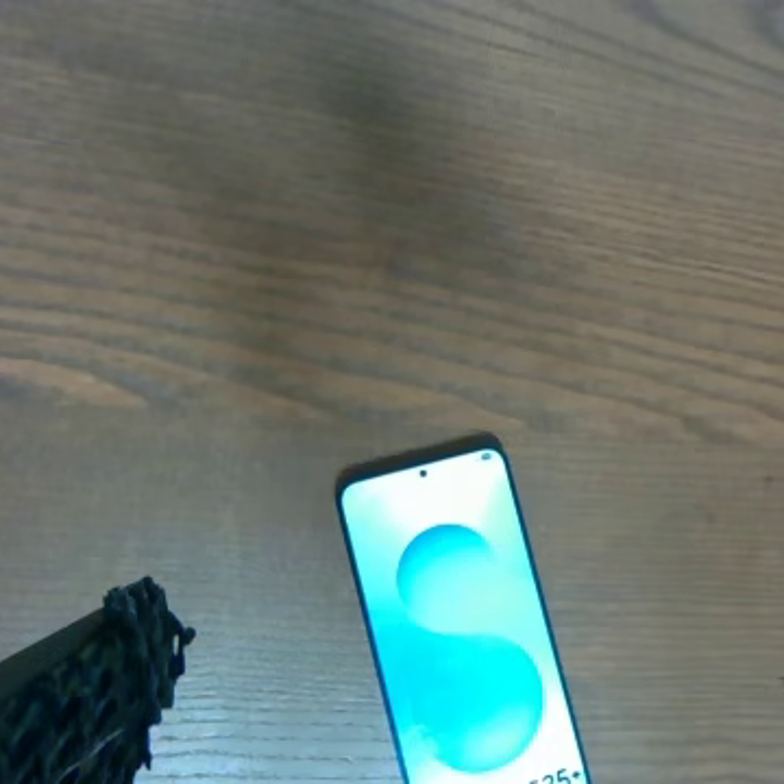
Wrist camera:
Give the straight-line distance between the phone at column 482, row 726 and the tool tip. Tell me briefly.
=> Roughly 22.0 cm.
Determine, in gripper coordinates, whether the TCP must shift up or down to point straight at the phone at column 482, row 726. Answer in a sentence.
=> It's down in the gripper's frame.
